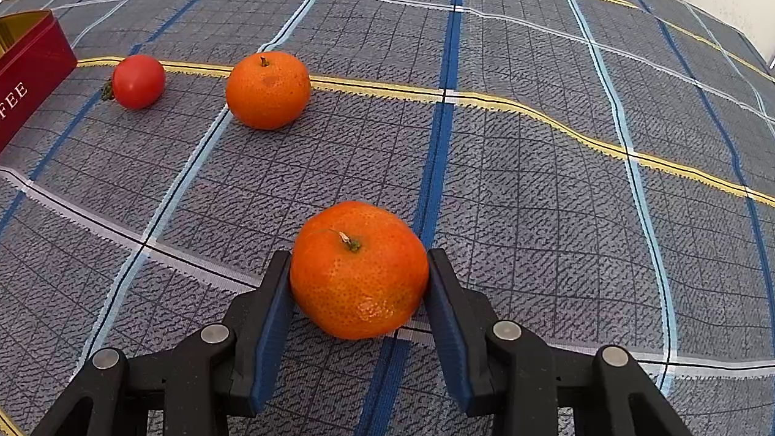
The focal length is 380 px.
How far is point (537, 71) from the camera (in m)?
0.198
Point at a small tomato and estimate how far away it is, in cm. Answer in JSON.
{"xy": [137, 81], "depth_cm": 17.2}
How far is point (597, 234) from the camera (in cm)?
12.9
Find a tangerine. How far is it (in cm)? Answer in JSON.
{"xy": [359, 270], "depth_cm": 9.5}
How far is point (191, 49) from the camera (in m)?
0.222
